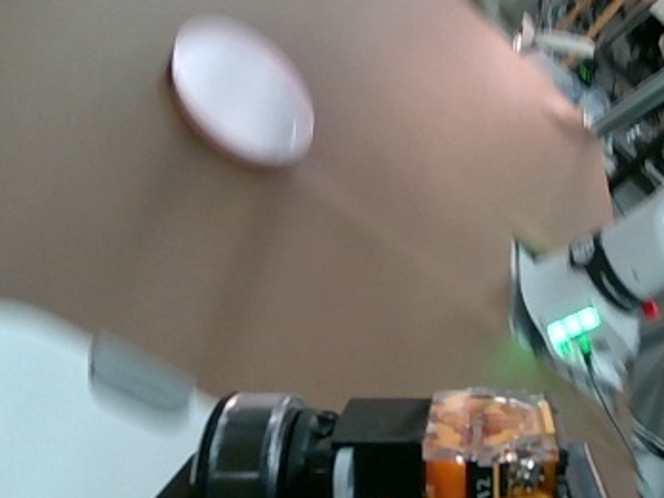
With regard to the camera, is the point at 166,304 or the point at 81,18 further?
the point at 81,18

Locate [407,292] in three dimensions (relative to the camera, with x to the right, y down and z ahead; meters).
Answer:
(0.090, 0.051, 0.877)

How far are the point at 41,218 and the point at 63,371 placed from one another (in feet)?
0.678

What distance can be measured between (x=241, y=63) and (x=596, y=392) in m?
0.635

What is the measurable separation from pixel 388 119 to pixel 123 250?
0.505 meters

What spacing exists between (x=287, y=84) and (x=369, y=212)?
0.186 m

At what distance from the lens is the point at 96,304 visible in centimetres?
63.1

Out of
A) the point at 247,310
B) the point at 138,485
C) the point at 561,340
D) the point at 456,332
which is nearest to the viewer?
the point at 138,485

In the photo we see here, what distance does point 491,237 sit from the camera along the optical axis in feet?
3.488

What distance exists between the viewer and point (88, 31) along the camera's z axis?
2.577 feet

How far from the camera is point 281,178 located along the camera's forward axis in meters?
0.848

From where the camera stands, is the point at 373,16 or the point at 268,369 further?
the point at 373,16

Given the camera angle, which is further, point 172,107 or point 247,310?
point 172,107

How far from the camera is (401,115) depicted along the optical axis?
1.089 m

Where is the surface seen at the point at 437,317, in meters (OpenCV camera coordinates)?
(0.128, 0.082, 0.889)

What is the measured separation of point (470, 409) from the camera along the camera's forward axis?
140mm

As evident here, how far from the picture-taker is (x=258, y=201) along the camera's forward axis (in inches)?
31.80

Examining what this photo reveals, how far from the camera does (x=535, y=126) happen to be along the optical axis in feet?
4.547

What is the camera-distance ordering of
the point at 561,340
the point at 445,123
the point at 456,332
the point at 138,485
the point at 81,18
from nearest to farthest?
the point at 138,485
the point at 81,18
the point at 456,332
the point at 561,340
the point at 445,123

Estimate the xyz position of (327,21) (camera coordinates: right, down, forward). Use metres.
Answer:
(-0.007, -0.341, 1.101)

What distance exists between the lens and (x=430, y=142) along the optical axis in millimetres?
1096

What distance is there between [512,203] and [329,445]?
3.507 feet

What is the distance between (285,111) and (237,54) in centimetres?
8.9
